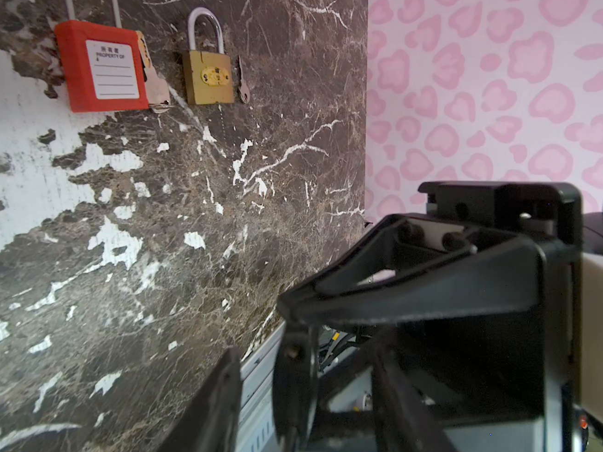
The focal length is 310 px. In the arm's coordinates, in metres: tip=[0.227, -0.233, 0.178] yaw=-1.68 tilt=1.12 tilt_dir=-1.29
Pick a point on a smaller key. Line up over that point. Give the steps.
Smaller key: at (243, 84)
Where the gripper would land: (301, 367)
Offset right in the picture ≈ 0.186 m (measured parallel to the ground, though from here the point appears left of the landing spot)
Offset up in the picture ≈ 0.123 m
Picture right, in the arm's axes = (cos(yaw), sin(yaw)) = (cos(-1.68), sin(-1.68)) = (-0.109, -0.994)
Picture up, in the arm's axes = (-sin(yaw), cos(yaw)) = (0.994, -0.109)
Move = offset right · picture right + offset up · picture up = 0.186 · (-0.109, -0.994) + 0.123 · (0.994, -0.109) = (0.102, -0.198) m
Goal = tip + move = (0.227, -0.233) + (0.102, -0.198) = (0.329, -0.431) m
Length of the move = √(0.102² + (-0.198)²) = 0.223 m
Lined up to begin with (within 0.02 m)? 0.223 ≥ 0.02, so no
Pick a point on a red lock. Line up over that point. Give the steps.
Red lock: at (98, 70)
Where the gripper would land: (301, 367)
Offset right in the picture ≈ 0.034 m (measured parallel to the ground, though from here the point appears left of the landing spot)
Offset up in the picture ≈ 0.104 m
Picture right, in the arm's axes = (cos(yaw), sin(yaw)) = (cos(-1.68), sin(-1.68)) = (-0.109, -0.994)
Picture up, in the arm's axes = (-sin(yaw), cos(yaw)) = (0.994, -0.109)
Move = offset right · picture right + offset up · picture up = 0.034 · (-0.109, -0.994) + 0.104 · (0.994, -0.109) = (0.100, -0.045) m
Goal = tip + move = (0.227, -0.233) + (0.100, -0.045) = (0.327, -0.278) m
Length of the move = √(0.100² + (-0.045)²) = 0.110 m
Lined up to begin with (within 0.02 m)? 0.110 ≥ 0.02, so no
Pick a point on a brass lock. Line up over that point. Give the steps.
Brass lock: at (209, 77)
Where the gripper would land: (301, 367)
Offset right in the picture ≈ 0.124 m (measured parallel to the ground, though from here the point appears left of the landing spot)
Offset up in the picture ≈ 0.117 m
Picture right, in the arm's axes = (cos(yaw), sin(yaw)) = (cos(-1.68), sin(-1.68)) = (-0.109, -0.994)
Picture up, in the arm's axes = (-sin(yaw), cos(yaw)) = (0.994, -0.109)
Move = offset right · picture right + offset up · picture up = 0.124 · (-0.109, -0.994) + 0.117 · (0.994, -0.109) = (0.103, -0.136) m
Goal = tip + move = (0.227, -0.233) + (0.103, -0.136) = (0.330, -0.369) m
Length of the move = √(0.103² + (-0.136)²) = 0.171 m
Lined up to begin with (within 0.02 m)? 0.171 ≥ 0.02, so no
